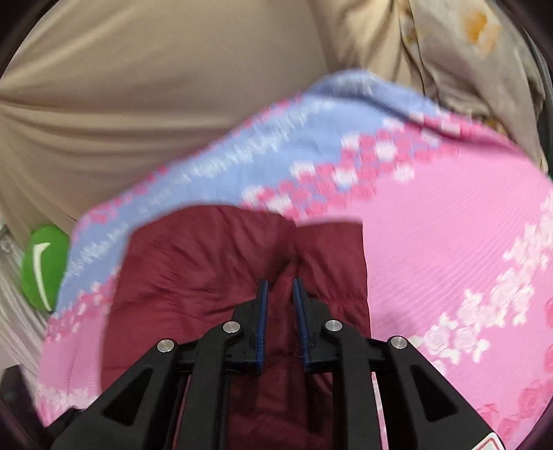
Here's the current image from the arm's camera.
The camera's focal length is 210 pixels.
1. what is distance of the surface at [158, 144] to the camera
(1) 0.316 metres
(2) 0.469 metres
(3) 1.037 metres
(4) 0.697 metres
(2) 0.469 metres
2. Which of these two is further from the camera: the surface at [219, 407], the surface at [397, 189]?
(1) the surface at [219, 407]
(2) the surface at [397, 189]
(2) the surface at [397, 189]
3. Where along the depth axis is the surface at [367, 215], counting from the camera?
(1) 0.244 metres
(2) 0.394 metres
(1) 0.244 metres
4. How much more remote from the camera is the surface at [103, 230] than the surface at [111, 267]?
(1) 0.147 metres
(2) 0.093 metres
(2) 0.093 metres
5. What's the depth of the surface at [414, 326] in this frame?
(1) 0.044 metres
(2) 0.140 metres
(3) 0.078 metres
(2) 0.140 metres
